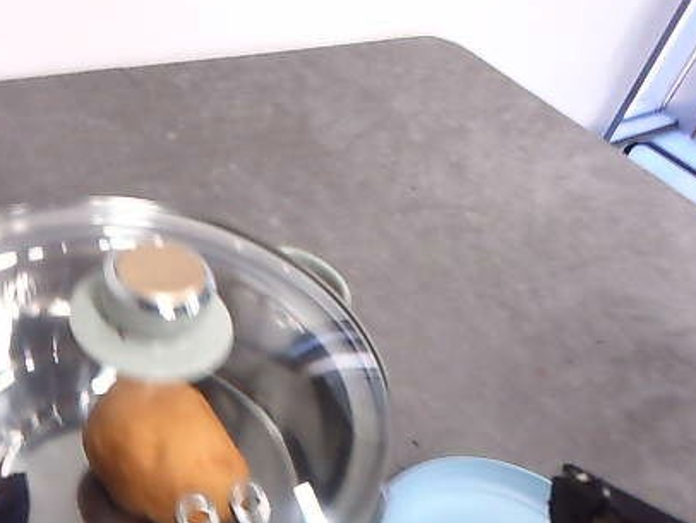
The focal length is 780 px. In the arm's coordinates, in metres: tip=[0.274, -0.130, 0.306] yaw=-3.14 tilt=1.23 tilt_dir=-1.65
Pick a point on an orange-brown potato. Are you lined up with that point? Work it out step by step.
Orange-brown potato: pixel (156, 448)
Going straight down, the gripper lands: below the image
Offset right in the image ≈ -0.027 m
Offset up in the image ≈ 0.166 m
Image right, in the arm's axes = (cos(yaw), sin(yaw)) = (cos(-3.14), sin(-3.14)) = (-1.000, -0.002)
Image up, in the arm's axes = (-sin(yaw), cos(yaw)) = (0.002, -1.000)
Move = offset right × image right + offset up × image up = -0.027 × (-1.000, -0.002) + 0.166 × (0.002, -1.000) = (0.027, -0.166) m
Goal = tip + move = (0.274, -0.130) + (0.027, -0.166) = (0.301, -0.296) m
Distance to move = √(0.027² + (-0.166)²) = 0.168 m
Lined up (within 0.02 m)? 0.168 ≥ 0.02, so no
